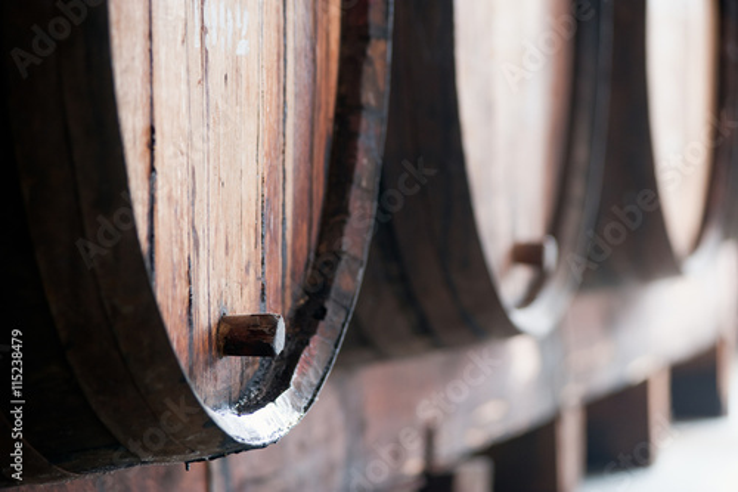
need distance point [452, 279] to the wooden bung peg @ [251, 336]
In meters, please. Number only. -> 0.55
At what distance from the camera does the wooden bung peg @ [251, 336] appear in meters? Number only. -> 1.55
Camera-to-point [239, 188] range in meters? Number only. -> 1.59
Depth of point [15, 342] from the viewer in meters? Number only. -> 1.40
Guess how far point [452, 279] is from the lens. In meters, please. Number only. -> 2.06
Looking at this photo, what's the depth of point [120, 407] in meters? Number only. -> 1.43
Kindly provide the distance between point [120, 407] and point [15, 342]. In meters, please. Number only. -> 0.11
